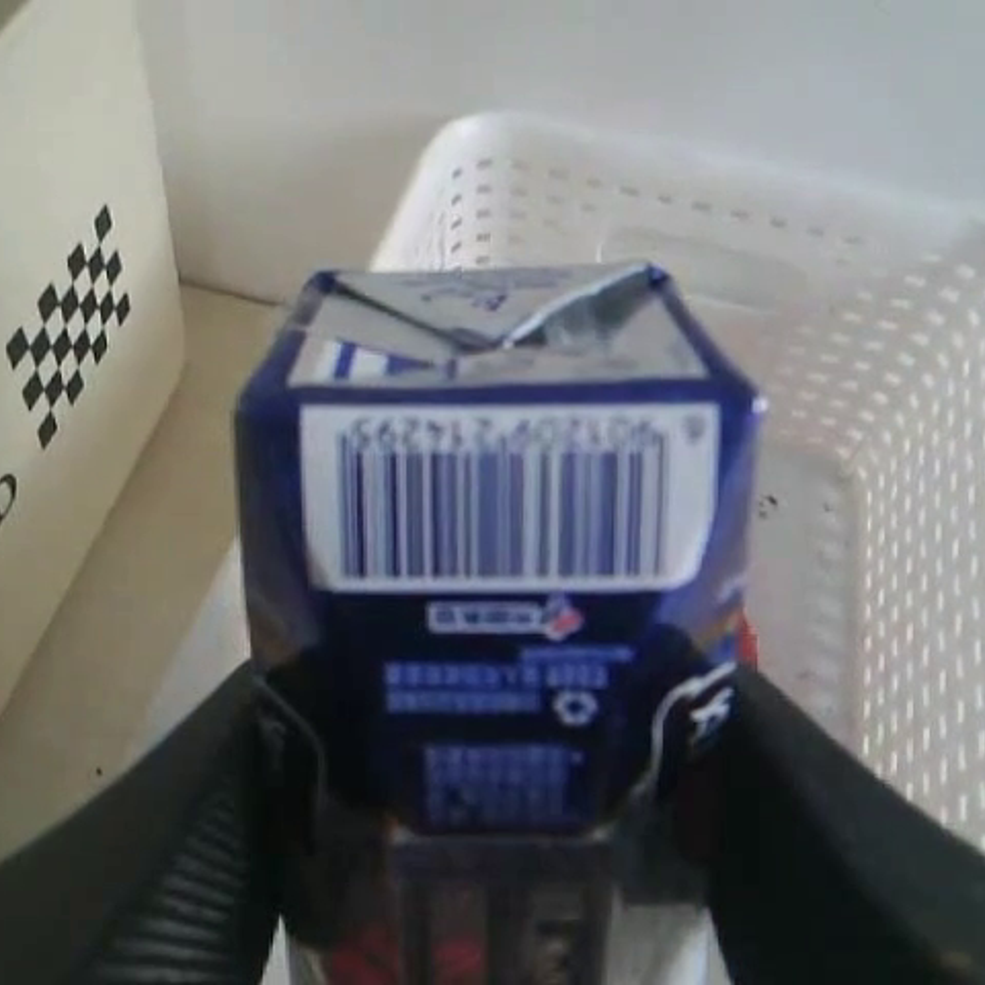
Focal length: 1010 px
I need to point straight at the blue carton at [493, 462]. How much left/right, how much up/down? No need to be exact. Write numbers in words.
left by zero centimetres, then up by five centimetres
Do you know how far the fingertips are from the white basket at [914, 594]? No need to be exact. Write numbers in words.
sixteen centimetres
